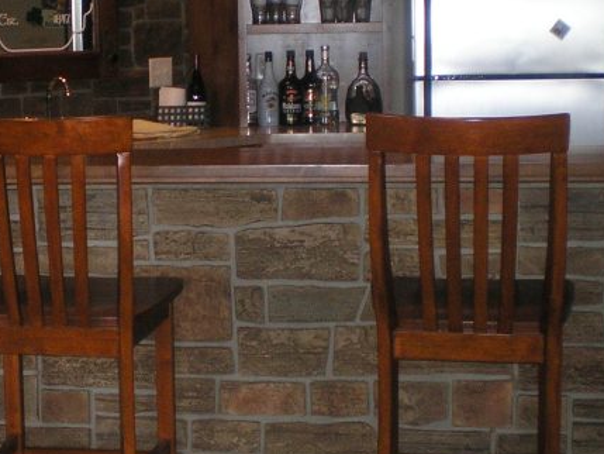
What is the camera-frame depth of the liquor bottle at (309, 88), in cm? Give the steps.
Edge pixels: (310, 48), (310, 127)
Real size across the view: about 34.5 cm
Size in the image = 127 - 48 = 79 px
Focal length: about 1520 px
Distance from the camera = focal length * real size / size in the image = 1520 * 34.5 / 79 = 663.8 cm
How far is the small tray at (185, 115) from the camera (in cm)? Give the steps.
Edge pixels: (156, 115), (208, 115)
Real size across the view: about 18.8 cm
Size in the image = 208 - 156 = 52 px
Distance from the camera = focal length * real size / size in the image = 1520 * 18.8 / 52 = 549.5 cm
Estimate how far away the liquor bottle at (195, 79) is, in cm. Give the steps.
Edge pixels: (196, 54), (196, 104)
Real size across the view: about 22.4 cm
Size in the image = 104 - 54 = 50 px
Distance from the camera = focal length * real size / size in the image = 1520 * 22.4 / 50 = 681.0 cm
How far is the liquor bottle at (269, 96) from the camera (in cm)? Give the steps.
Edge pixels: (268, 50), (268, 133)
Real size across the view: about 37.1 cm
Size in the image = 133 - 50 = 83 px
Distance from the camera = focal length * real size / size in the image = 1520 * 37.1 / 83 = 679.4 cm
